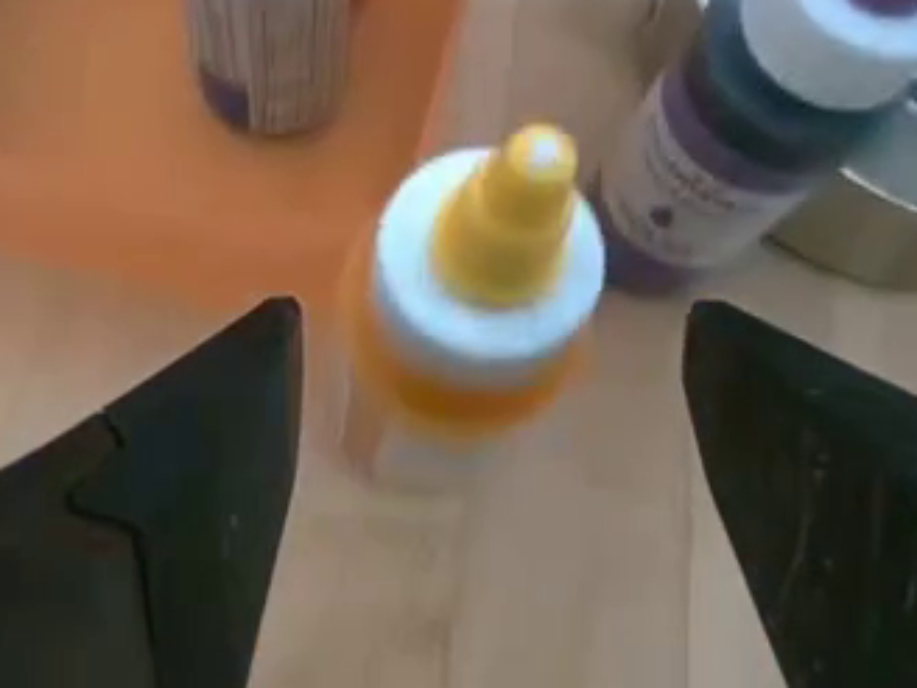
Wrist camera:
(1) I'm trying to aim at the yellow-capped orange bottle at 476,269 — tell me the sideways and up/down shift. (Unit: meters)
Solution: left 0.003 m, then up 0.016 m
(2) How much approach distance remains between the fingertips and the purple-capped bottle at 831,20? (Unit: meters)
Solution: 0.030 m
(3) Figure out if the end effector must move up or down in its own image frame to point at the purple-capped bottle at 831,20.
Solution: up
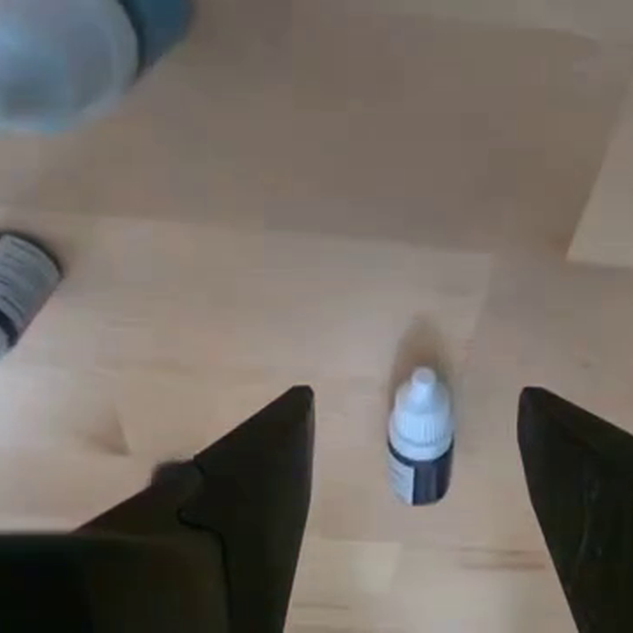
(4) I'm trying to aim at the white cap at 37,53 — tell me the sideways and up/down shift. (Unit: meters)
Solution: left 0.050 m, then up 0.061 m
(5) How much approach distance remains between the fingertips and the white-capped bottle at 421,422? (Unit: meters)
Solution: 0.032 m
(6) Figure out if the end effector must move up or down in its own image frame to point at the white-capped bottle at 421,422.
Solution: down
